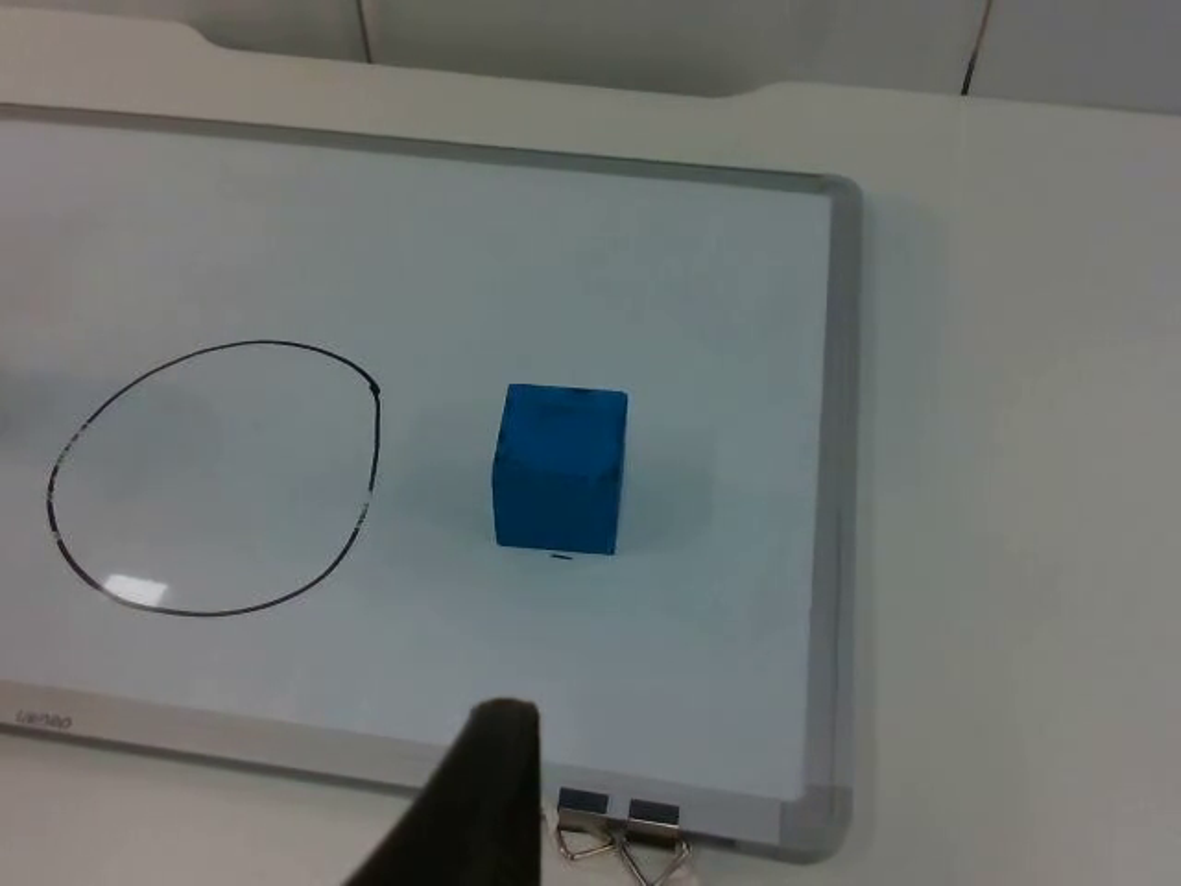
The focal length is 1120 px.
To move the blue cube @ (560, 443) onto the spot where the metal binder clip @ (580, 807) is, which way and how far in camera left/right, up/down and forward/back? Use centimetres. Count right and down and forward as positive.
(+0.8, +12.7, -5.0)
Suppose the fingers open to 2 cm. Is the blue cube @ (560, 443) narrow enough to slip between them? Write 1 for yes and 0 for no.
0
